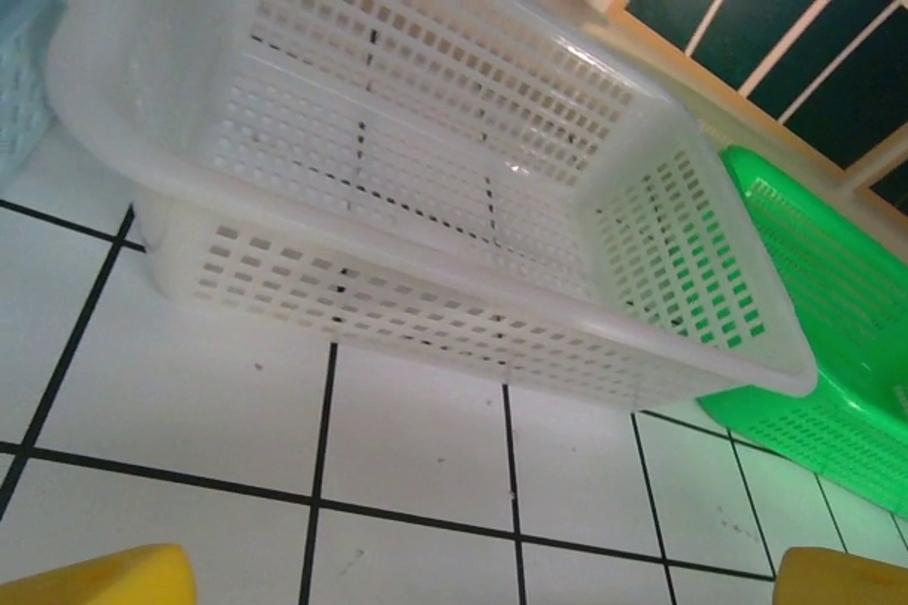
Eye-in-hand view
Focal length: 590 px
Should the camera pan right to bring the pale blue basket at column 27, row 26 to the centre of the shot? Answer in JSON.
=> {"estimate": "no"}
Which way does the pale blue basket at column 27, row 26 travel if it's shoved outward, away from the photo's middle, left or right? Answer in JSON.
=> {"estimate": "left"}
